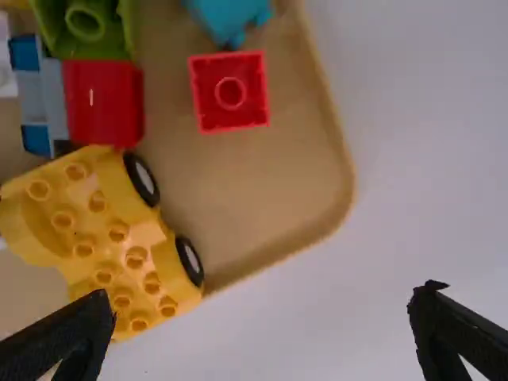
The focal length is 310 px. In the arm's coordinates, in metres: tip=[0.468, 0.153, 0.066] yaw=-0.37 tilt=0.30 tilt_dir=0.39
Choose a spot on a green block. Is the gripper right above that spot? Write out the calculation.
Green block: at (86, 25)
Where the gripper would land: (229, 219)
Gap right in the picture ≈ -0.055 m
Gap up in the picture ≈ 0.091 m
Picture right, in the arm's axes = (cos(yaw), sin(yaw)) = (cos(-0.37), sin(-0.37)) = (0.932, -0.362)
Picture up, in the arm's axes = (-sin(yaw), cos(yaw)) = (0.362, 0.932)
Move = gap right × picture right + gap up × picture up = -0.055 × (0.932, -0.362) + 0.091 × (0.362, 0.932) = (-0.018, 0.105) m
Goal = tip + move = (0.468, 0.153) + (-0.018, 0.105) = (0.450, 0.258) m
Length of the move = √((-0.018)² + 0.105²) = 0.107 m
Lined up (within 0.02 m)? 0.107 ≥ 0.02, so no
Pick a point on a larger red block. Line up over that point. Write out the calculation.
Larger red block: at (104, 102)
Where the gripper would land: (229, 219)
Gap right in the picture ≈ -0.051 m
Gap up in the picture ≈ 0.062 m
Picture right, in the arm's axes = (cos(yaw), sin(yaw)) = (cos(-0.37), sin(-0.37)) = (0.932, -0.362)
Picture up, in the arm's axes = (-sin(yaw), cos(yaw)) = (0.362, 0.932)
Move = gap right × picture right + gap up × picture up = -0.051 × (0.932, -0.362) + 0.062 × (0.362, 0.932) = (-0.025, 0.076) m
Goal = tip + move = (0.468, 0.153) + (-0.025, 0.076) = (0.443, 0.229) m
Length of the move = √((-0.025)² + 0.076²) = 0.080 m
Lined up to begin with (within 0.02 m)? 0.080 ≥ 0.02, so no
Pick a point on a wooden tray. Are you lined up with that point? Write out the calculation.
Wooden tray: at (275, 178)
Where the gripper would land: (229, 219)
Gap right in the picture ≈ 0.026 m
Gap up in the picture ≈ 0.022 m
Picture right, in the arm's axes = (cos(yaw), sin(yaw)) = (cos(-0.37), sin(-0.37)) = (0.932, -0.362)
Picture up, in the arm's axes = (-sin(yaw), cos(yaw)) = (0.362, 0.932)
Move = gap right × picture right + gap up × picture up = 0.026 × (0.932, -0.362) + 0.022 × (0.362, 0.932) = (0.032, 0.011) m
Goal = tip + move = (0.468, 0.153) + (0.032, 0.011) = (0.500, 0.164) m
Length of the move = √(0.032² + 0.011²) = 0.034 m
Lined up (within 0.02 m)? 0.034 ≥ 0.02, so no
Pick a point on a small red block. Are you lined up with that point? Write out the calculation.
Small red block: at (229, 93)
Where the gripper would land: (229, 219)
Gap right in the picture ≈ -0.001 m
Gap up in the picture ≈ 0.065 m
Picture right, in the arm's axes = (cos(yaw), sin(yaw)) = (cos(-0.37), sin(-0.37)) = (0.932, -0.362)
Picture up, in the arm's axes = (-sin(yaw), cos(yaw)) = (0.362, 0.932)
Move = gap right × picture right + gap up × picture up = -0.001 × (0.932, -0.362) + 0.065 × (0.362, 0.932) = (0.023, 0.061) m
Goal = tip + move = (0.468, 0.153) + (0.023, 0.061) = (0.491, 0.214) m
Length of the move = √(0.023² + 0.061²) = 0.065 m
Lined up (within 0.02 m)? 0.065 ≥ 0.02, so no
